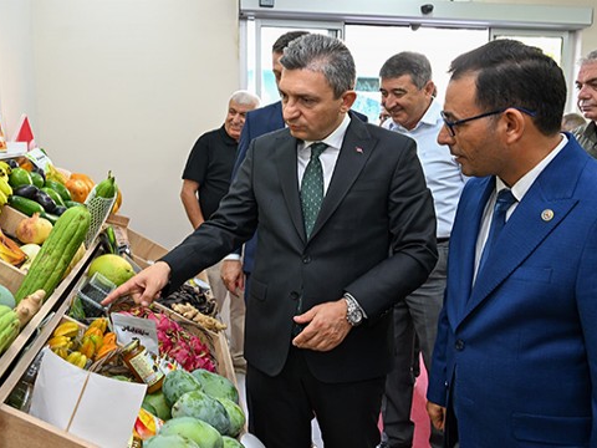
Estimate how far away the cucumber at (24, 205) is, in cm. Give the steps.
Endpoints: (9, 198), (44, 213)
Actual span ≈ 15.8 cm
Apparent span = √((44 - 9)² + (213 - 198)²) = 38 px
Focal length ≈ 550 px
Distance from the camera = focal length · actual span / apparent span = 550 · 15.8 / 38 = 228.7 cm
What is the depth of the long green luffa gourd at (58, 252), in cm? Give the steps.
Endpoints: (77, 205), (19, 301)
Actual span ≈ 29.3 cm
Apparent span = √((77 - 19)² + (301 - 205)²) = 112 px
Distance from the camera = focal length · actual span / apparent span = 550 · 29.3 / 112 = 143.9 cm
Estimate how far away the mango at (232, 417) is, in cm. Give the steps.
Endpoints: (226, 397), (236, 437)
Actual span ≈ 10.9 cm
Apparent span = √((236 - 226)² + (437 - 397)²) = 41 px
Distance from the camera = focal length · actual span / apparent span = 550 · 10.9 / 41 = 146.2 cm
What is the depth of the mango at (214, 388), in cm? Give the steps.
Endpoints: (191, 374), (236, 388)
Actual span ≈ 14.2 cm
Apparent span = √((236 - 191)² + (388 - 374)²) = 47 px
Distance from the camera = focal length · actual span / apparent span = 550 · 14.2 / 47 = 166.2 cm
